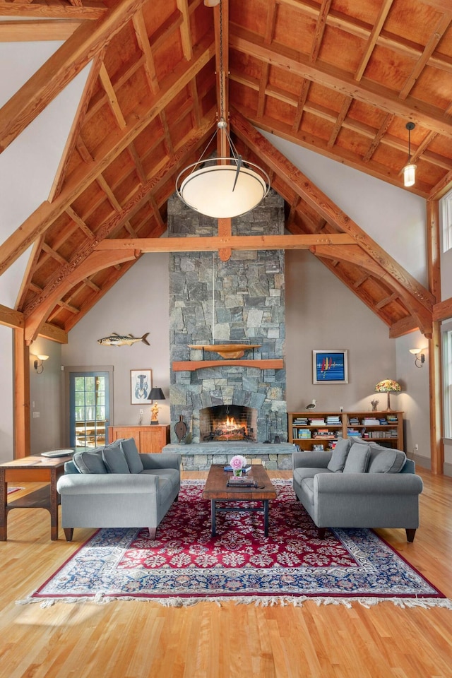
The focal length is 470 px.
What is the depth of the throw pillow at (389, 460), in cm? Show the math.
Opposite edges: (369, 459), (406, 459)
Physical size ≈ 35.3 cm
Size in pixels = 406 - 369 = 37 px
Distance from the camera = focal length · physical size / size in pixels = 470 · 35.3 / 37 = 448.4 cm
